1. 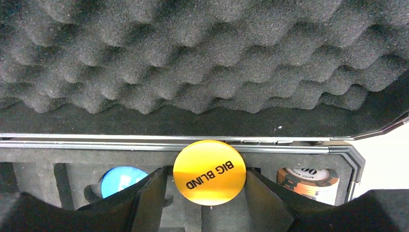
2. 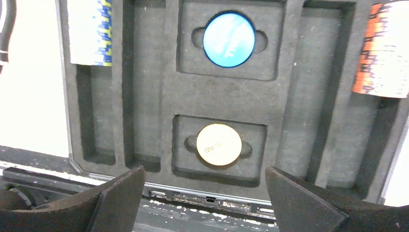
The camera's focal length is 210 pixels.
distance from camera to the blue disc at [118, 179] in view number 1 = 6.5 inches
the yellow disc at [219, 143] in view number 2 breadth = 1.9 inches
